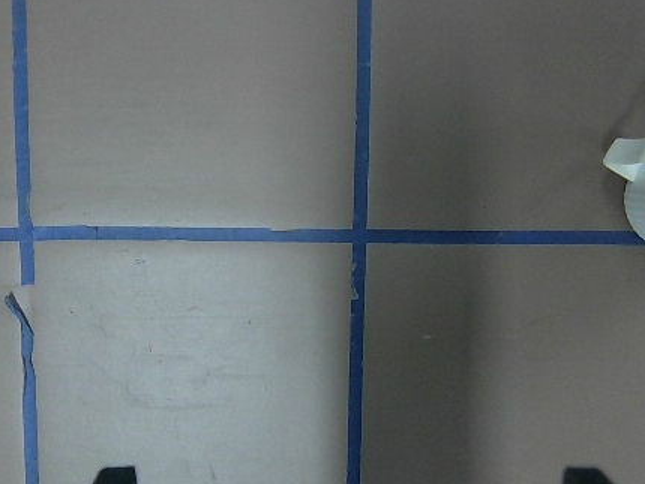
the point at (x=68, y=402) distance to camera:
52 centimeters
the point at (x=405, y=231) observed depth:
51 centimeters
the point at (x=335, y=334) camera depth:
52 centimeters
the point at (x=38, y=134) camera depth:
49 centimeters
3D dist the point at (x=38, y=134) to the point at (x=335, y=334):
26 centimeters
